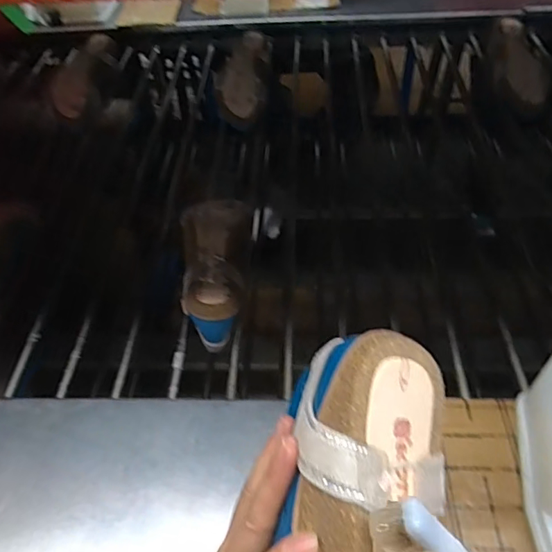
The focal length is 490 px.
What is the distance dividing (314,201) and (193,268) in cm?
59.3

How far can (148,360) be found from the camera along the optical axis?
886mm

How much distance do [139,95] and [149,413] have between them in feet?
2.649

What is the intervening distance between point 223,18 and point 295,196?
454 mm

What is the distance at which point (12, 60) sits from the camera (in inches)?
45.58

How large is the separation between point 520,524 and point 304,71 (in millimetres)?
943

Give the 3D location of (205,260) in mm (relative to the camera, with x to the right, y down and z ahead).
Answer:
(-87, -19, 609)

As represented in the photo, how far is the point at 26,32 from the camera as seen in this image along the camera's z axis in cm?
113.0

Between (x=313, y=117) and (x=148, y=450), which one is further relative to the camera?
(x=313, y=117)

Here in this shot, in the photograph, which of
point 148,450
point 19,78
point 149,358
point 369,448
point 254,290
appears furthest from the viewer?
point 19,78

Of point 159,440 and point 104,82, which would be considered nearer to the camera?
point 159,440

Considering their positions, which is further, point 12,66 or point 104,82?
point 12,66

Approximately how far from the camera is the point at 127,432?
0.478 meters

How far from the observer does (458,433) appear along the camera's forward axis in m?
0.451

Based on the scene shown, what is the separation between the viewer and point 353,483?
0.212 m

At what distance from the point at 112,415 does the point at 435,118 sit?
1.034 m

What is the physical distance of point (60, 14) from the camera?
1.184m

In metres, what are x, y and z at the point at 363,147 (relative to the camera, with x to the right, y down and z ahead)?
(0.193, -0.284, 1.083)

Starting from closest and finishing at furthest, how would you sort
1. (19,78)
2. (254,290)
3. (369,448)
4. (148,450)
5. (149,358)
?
(369,448) < (148,450) < (149,358) < (254,290) < (19,78)

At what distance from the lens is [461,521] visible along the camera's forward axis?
1.315 ft

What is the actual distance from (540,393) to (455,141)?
91.4cm

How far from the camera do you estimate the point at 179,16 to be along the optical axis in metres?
1.165

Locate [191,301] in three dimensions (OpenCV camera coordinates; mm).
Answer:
(-99, 30, 573)
